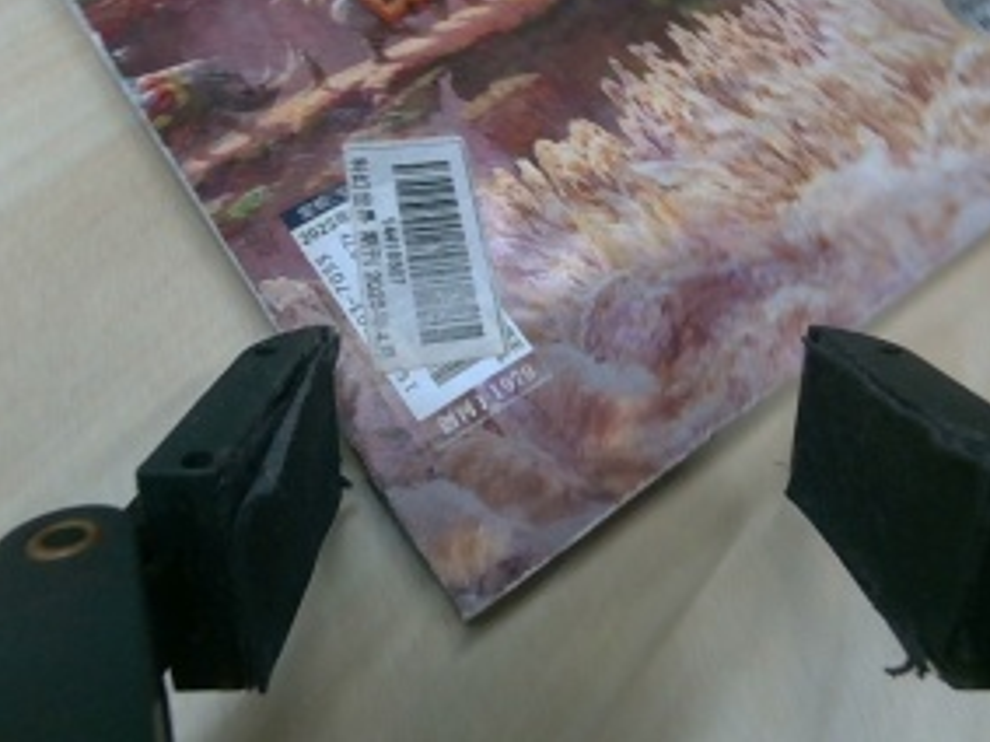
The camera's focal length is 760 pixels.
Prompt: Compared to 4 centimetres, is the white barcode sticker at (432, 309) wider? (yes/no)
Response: No.

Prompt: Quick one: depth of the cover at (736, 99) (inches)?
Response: I'd say 5 inches.

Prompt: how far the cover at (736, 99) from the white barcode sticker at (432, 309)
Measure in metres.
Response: My estimate is 0.07 metres.

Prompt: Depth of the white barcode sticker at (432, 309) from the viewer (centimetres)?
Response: Approximately 11 centimetres.

